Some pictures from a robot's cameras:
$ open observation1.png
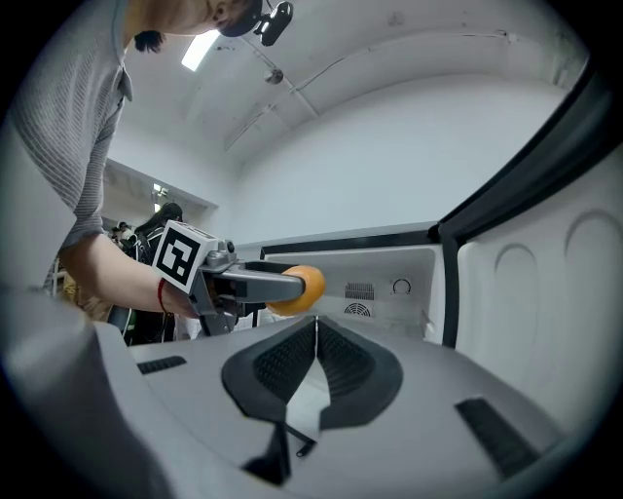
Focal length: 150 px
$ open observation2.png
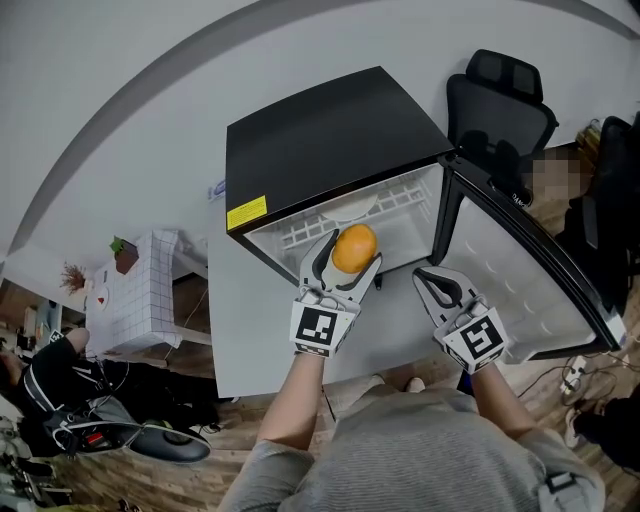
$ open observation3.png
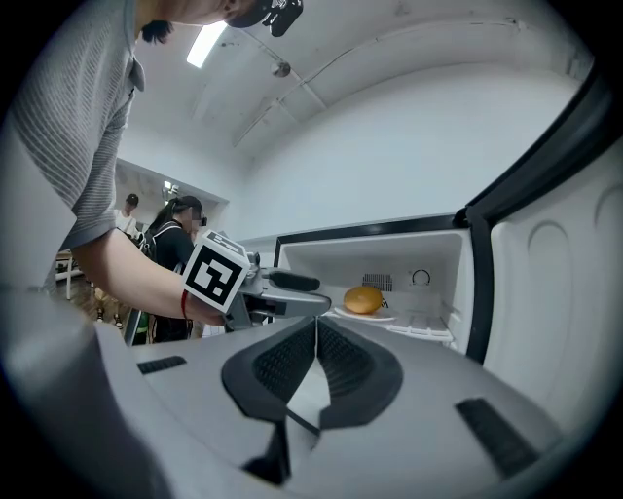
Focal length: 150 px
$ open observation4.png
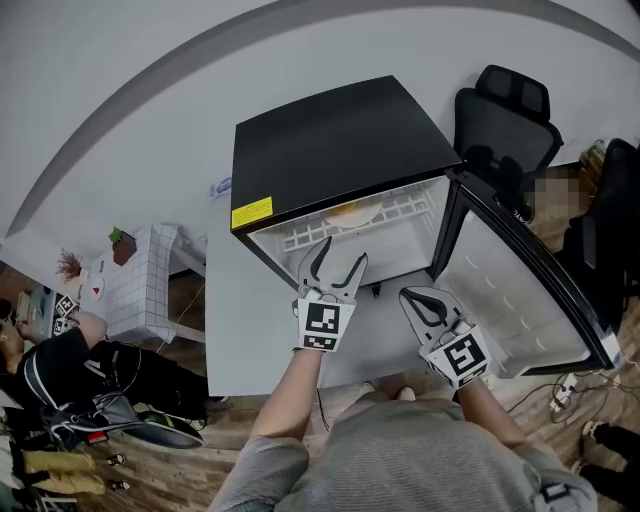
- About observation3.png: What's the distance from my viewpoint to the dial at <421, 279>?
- The dial at <421, 279> appears at a camera distance of 33.2 cm.
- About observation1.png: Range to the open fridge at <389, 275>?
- Looking through the camera, the open fridge at <389, 275> is about 38.4 cm away.
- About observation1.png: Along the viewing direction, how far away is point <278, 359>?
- From where the picture was taken, point <278, 359> is about 6.6 cm away.
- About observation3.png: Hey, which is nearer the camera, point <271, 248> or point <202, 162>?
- Between point <271, 248> and point <202, 162>, the one more in the foreground is point <271, 248>.
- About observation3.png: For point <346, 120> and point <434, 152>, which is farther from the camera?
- Between point <346, 120> and point <434, 152>, the object deeper in the scene is point <346, 120>.
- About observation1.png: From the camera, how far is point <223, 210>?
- Along the camera's viewing axis, point <223, 210> is 233.2 cm out.
